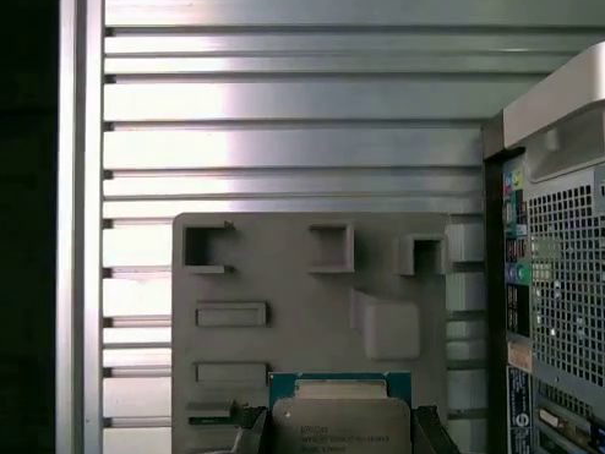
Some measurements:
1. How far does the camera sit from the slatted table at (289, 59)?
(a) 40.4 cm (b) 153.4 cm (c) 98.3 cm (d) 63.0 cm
a
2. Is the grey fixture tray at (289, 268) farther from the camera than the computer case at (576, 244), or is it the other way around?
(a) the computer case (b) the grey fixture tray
b
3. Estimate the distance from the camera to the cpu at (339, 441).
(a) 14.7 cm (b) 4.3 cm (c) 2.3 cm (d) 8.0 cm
a
